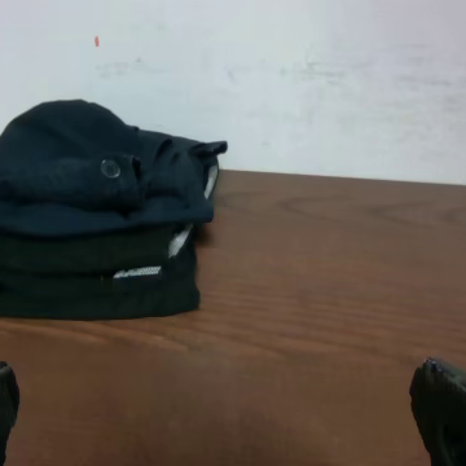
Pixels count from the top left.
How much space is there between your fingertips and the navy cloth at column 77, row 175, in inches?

12.0 in

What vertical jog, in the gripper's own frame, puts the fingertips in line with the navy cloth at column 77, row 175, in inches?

down: 1.7 in

